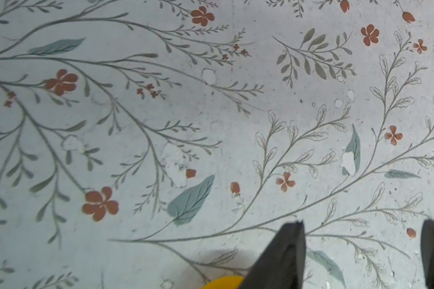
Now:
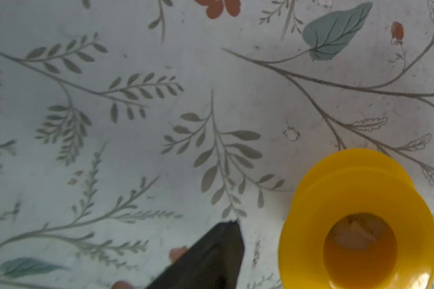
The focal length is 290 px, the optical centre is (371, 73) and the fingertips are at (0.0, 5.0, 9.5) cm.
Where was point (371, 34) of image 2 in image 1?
[217, 195]
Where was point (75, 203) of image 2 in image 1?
out of view
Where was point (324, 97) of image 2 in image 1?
[189, 249]
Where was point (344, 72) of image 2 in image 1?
[201, 227]
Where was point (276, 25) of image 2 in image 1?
[147, 210]
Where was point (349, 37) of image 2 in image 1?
[201, 202]
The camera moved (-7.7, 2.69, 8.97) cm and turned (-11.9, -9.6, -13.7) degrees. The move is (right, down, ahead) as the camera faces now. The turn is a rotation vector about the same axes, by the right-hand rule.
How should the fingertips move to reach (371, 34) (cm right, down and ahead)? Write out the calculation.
In image 1: (217, 195)
Lens distortion: small
Corrected for the turn = (217, 195) rotated by (11.9, 9.6, 13.7) degrees = (266, 94)
Parallax in x = 266 - 371 = -105 px
Pixels from centre = 266 - 371 = -105 px
Depth = (focal length * move right - pixels from centre * move ahead) / parallax = (290 * (-7.7) - (-105) * 8.97) / (-105) = (-2233 - (-941.85)) / (-105) = -1291.15 / (-105) = 12.3 cm
Right of the camera = (x - centre x) * depth / focal length = (371 - 371) * 12.3 / 290 = 0.0 cm
Down from the camera = (y - centre y) * depth / focal length = (34 - 73) * 12.3 / 290 = -1.7 cm
Offset = (right, down, depth) - fingertips = (0.0, -1.7, 12.3) - (0.0, 5.0, 9.5) = (0.0, -6.7, 2.8) cm
Between the fingers? no
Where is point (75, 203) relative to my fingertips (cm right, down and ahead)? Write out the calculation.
In image 1: out of view, so can't triangulate
Depth by eye ≈ 11.4 cm
Right of the camera ≈ -11.7 cm
Down from the camera ≈ 4.8 cm
Offset = (right, down, depth) - fingertips = (-11.7, 4.8, 11.4) - (0.0, 5.0, 9.5) = (-11.7, -0.2, 1.9) cm
Between the fingers? no
